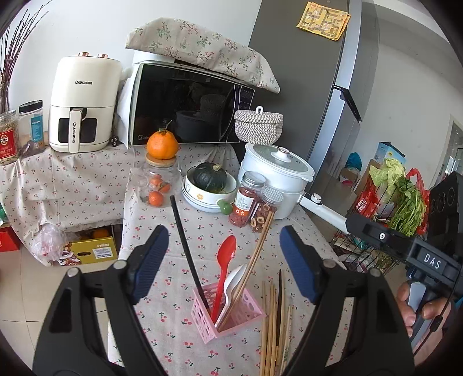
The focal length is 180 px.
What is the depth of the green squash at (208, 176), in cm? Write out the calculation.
Actual size ≈ 9.4 cm
Edge pixels: (193, 173), (226, 181)
Apparent size = sqrt((226 - 193)^2 + (181 - 173)^2) = 34 px
Depth = focal length * actual size / apparent size = 180 * 9.4 / 34 = 49.8 cm
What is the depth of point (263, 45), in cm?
73.0
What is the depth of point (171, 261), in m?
0.330
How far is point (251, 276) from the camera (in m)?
0.347
